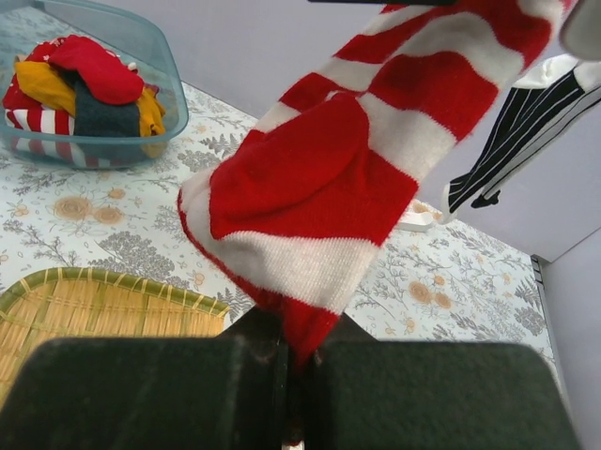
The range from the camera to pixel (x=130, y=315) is 14.8 in.
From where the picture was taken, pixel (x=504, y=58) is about 3.2 in away.
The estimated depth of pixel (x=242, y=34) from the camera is 25.5 in.
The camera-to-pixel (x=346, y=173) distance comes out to 3.3 in.
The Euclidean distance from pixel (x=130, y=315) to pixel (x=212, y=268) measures 4.6 in.
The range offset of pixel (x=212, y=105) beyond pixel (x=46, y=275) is 13.4 in.
